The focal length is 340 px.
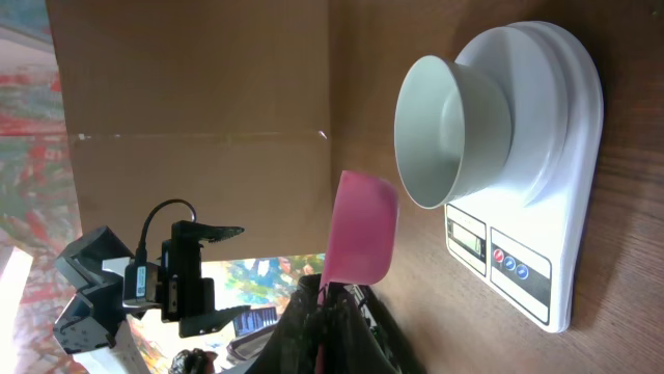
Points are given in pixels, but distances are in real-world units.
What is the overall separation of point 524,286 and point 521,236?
0.135ft

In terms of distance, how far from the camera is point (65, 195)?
2062mm

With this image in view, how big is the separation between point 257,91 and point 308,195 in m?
0.359

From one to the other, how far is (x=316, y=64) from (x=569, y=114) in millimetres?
906

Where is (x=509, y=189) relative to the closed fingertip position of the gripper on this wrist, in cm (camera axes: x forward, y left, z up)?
(15.3, -13.4, 3.3)

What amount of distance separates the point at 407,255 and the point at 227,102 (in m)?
0.727

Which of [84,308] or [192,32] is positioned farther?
[192,32]

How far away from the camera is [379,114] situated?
626 millimetres

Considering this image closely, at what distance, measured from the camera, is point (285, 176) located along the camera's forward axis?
3.532 ft

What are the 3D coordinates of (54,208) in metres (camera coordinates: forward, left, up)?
(2.062, 1.699, -0.135)

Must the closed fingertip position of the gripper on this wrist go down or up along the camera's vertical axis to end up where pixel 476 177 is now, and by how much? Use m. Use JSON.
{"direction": "up", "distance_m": 0.041}

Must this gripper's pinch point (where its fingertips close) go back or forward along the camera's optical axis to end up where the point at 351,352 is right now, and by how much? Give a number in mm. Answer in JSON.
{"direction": "back", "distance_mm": 31}

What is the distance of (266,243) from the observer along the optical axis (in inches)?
43.46

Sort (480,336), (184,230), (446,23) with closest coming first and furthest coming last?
(480,336) → (446,23) → (184,230)

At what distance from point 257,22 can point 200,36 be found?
169mm

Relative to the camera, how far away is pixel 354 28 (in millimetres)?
751

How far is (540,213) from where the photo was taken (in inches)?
9.36

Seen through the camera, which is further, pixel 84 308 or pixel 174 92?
pixel 174 92

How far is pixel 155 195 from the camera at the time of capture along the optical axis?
1.011 metres

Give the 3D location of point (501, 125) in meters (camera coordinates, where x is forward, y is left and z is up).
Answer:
(0.231, -0.119, 0.042)

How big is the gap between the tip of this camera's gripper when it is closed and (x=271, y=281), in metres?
2.832

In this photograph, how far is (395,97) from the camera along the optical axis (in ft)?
1.781

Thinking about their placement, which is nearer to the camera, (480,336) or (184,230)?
(480,336)

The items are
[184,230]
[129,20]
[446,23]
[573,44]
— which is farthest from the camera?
[129,20]

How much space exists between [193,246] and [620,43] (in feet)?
1.549

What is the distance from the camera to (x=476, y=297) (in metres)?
0.357

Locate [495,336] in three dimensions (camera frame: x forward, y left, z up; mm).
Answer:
(330, -164, -147)
